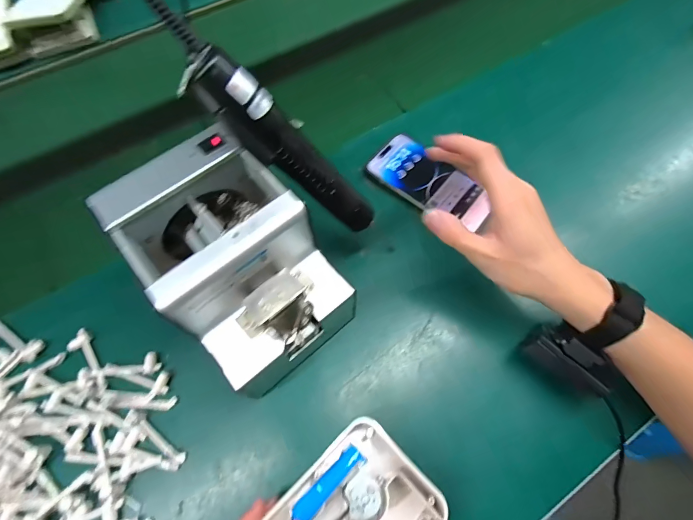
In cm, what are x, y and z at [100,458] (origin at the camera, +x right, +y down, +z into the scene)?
(-21.9, 17.6, 32.0)

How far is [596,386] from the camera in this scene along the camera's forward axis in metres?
0.310

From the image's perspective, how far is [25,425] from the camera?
0.330 metres

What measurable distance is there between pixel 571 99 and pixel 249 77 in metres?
0.507

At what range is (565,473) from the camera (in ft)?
1.067

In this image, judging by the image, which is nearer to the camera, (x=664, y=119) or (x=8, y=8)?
(x=664, y=119)

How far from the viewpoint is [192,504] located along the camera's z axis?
31.3 cm

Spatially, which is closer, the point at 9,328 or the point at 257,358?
the point at 257,358

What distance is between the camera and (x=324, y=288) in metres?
0.314

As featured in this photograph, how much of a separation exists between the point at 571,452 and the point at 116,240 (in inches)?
16.70

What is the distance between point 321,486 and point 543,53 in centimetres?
65.7

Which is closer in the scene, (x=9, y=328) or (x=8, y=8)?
(x=9, y=328)

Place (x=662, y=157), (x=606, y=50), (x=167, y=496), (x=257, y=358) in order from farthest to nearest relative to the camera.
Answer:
(x=606, y=50) → (x=662, y=157) → (x=167, y=496) → (x=257, y=358)

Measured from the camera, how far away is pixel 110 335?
37.2 centimetres

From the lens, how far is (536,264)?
11.61 inches

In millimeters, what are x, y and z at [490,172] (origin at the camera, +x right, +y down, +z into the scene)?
(119, -72, 297)

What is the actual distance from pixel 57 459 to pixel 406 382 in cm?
32.7

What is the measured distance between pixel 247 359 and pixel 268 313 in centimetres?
4.3

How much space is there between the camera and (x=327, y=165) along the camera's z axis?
318 millimetres

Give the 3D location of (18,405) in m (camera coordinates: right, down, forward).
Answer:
(-0.309, 0.136, 0.338)

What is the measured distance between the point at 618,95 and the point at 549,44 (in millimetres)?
132

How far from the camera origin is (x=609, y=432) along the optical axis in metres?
0.320

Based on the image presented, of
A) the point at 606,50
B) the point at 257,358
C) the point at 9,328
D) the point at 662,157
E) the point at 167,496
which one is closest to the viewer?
the point at 257,358
